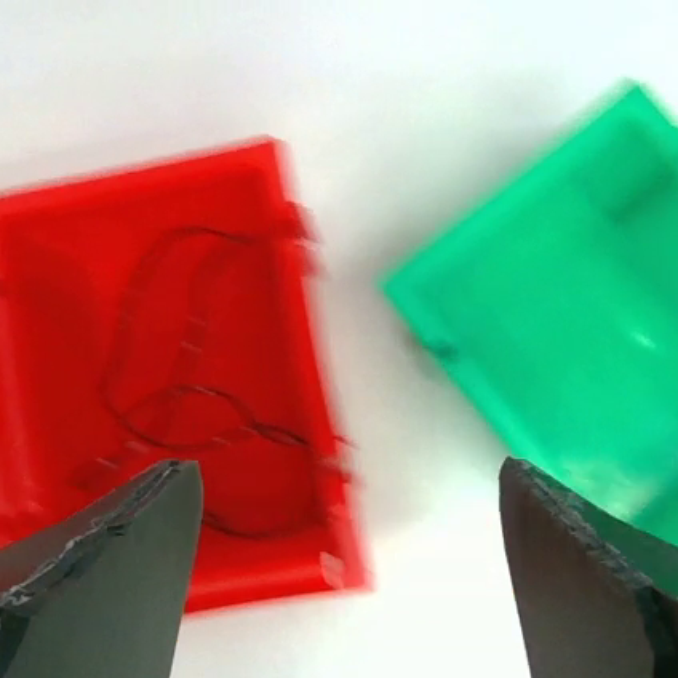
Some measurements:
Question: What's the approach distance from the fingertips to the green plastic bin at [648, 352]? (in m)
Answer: Looks like 0.134 metres.

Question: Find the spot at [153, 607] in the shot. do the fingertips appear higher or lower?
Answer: The fingertips are higher in the shot.

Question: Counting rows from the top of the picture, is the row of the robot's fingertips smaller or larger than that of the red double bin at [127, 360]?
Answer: The row number is larger for the robot's fingertips.

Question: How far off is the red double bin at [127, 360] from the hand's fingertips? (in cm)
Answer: The red double bin at [127, 360] is 21.0 centimetres away.

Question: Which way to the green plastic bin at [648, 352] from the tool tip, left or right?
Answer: Looks like right.

